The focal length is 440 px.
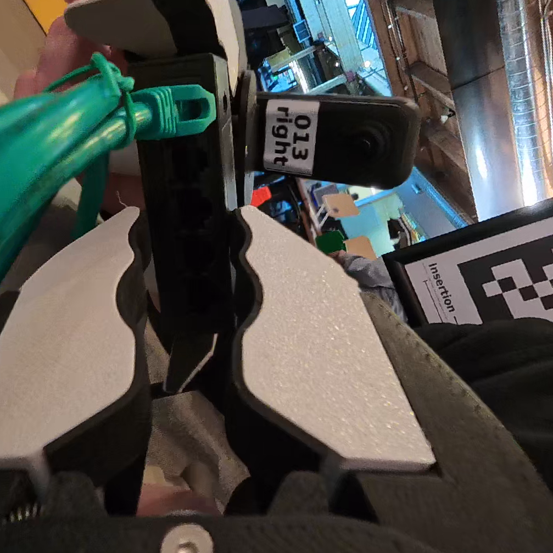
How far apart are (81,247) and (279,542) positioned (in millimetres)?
75

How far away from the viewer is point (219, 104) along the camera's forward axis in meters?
0.120

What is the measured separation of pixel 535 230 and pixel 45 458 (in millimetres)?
744

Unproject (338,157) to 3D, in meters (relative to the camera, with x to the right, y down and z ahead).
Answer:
(0.029, -0.064, 0.241)

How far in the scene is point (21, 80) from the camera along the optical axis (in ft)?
0.605

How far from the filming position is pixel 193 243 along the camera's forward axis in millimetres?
128

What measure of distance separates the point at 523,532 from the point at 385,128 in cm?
19.5

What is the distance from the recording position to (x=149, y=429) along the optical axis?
0.079 metres

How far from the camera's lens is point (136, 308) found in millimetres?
101

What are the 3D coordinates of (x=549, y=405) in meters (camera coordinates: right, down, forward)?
(0.175, 0.084, 0.348)

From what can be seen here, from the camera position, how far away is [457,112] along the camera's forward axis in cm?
464.3

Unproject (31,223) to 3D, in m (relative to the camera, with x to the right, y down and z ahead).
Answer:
(-0.057, -0.012, 0.093)

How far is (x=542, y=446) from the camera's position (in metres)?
0.321

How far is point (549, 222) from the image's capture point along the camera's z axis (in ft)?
2.263

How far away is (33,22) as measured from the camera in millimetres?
325
